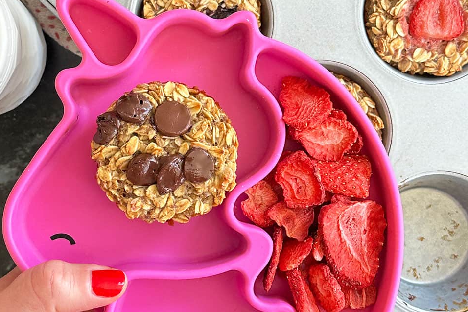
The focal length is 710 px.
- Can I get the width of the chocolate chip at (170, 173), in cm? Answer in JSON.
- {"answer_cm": 1.1}
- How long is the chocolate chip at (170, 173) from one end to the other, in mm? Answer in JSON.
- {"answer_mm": 18}
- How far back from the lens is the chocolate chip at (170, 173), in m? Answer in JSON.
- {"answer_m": 0.309}
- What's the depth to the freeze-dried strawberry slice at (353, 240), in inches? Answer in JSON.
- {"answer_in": 13.7}
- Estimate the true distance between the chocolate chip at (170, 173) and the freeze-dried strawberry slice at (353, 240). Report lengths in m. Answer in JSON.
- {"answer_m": 0.103}
